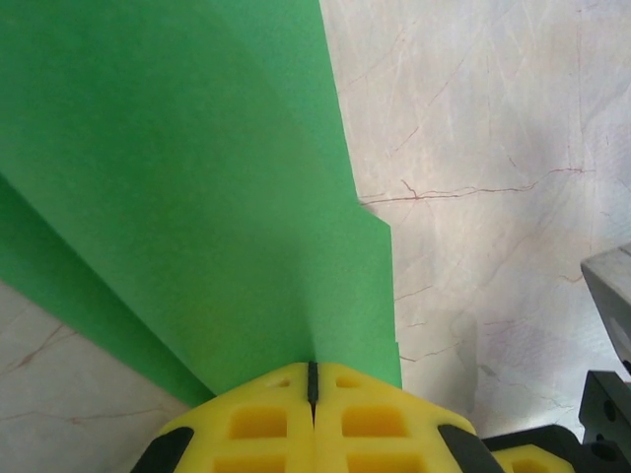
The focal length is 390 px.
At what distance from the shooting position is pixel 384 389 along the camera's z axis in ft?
0.24

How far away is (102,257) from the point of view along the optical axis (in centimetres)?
6.2

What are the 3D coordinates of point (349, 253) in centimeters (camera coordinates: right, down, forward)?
(0.9, 0.4, 9.3)

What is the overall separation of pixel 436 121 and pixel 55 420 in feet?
0.34

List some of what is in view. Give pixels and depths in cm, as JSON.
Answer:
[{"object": "paper", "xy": [197, 197], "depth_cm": 6.9}]

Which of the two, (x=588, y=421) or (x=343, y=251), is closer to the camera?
(x=343, y=251)

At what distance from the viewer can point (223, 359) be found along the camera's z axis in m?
0.08

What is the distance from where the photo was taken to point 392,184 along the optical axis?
0.10 meters

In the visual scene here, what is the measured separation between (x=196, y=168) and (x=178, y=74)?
16 millimetres

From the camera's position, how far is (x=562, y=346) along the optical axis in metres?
0.18

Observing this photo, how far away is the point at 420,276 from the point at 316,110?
5.7 centimetres

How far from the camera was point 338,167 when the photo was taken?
8.6cm

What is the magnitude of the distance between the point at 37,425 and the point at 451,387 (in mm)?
120

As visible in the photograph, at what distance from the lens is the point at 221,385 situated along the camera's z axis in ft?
0.26

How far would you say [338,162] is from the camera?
85 millimetres

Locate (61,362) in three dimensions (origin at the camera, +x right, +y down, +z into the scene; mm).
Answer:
(-41, 20, 63)

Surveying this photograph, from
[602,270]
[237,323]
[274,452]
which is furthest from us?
[602,270]

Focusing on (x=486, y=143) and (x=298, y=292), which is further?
(x=486, y=143)
